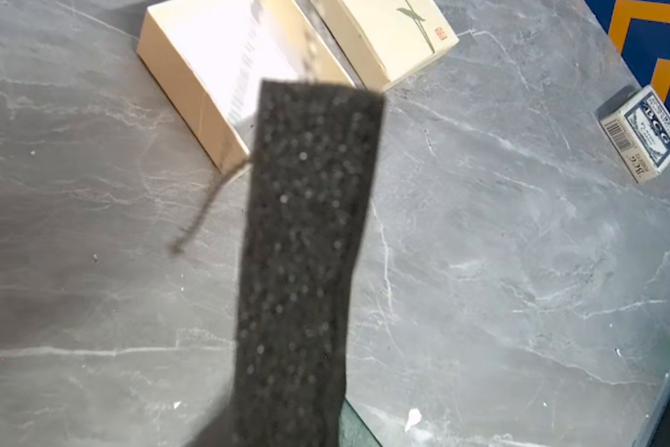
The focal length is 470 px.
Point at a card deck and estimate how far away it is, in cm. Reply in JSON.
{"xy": [645, 130], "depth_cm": 44.4}
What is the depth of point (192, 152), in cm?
25.0
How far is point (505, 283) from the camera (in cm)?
32.1
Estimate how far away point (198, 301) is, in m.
0.224
